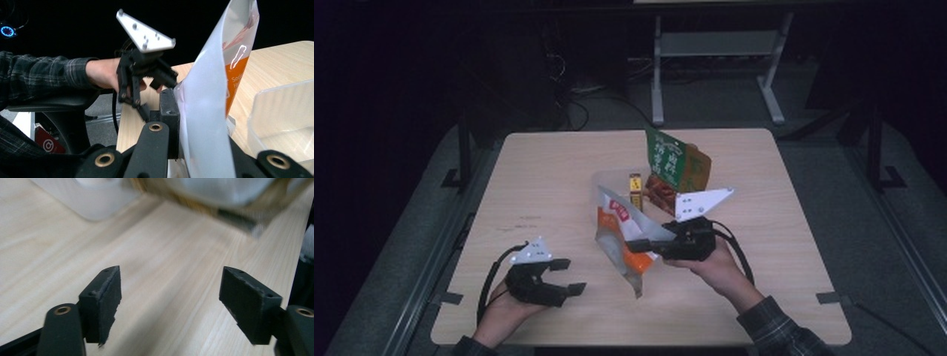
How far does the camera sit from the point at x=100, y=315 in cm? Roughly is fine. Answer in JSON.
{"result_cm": 7}

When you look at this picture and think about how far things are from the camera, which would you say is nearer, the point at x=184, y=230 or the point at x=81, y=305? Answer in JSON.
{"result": "point at x=81, y=305"}

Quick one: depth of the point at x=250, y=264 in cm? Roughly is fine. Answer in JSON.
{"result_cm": 20}

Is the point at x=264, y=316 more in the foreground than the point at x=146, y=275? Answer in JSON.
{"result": true}

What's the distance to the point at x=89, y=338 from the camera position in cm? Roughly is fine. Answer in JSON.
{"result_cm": 7}

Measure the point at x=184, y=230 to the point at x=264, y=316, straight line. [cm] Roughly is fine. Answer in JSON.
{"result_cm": 16}

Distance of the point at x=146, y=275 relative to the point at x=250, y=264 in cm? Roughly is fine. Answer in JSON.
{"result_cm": 13}

